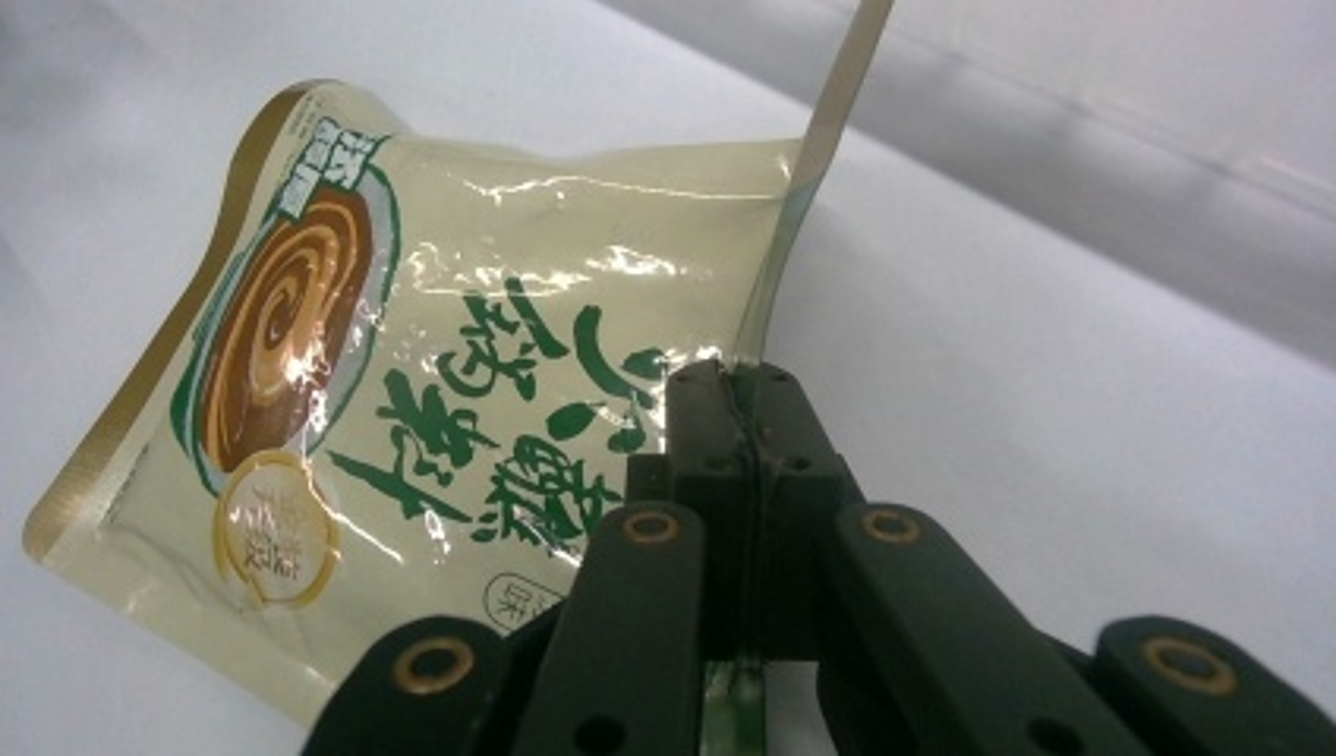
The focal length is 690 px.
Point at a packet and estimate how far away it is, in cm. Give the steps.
Position in the image: (345, 470)
Opposite edges: (251, 688), (548, 161)
Size in the image = √((548 − 251)² + (688 − 161)²) = 605 px
Actual size ≈ 11.5 cm
Distance = focal length × actual size / size in the image = 690 × 11.5 / 605 = 13.1 cm
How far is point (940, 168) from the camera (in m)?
0.130
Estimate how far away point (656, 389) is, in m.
0.121
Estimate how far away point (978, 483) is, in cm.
10.9
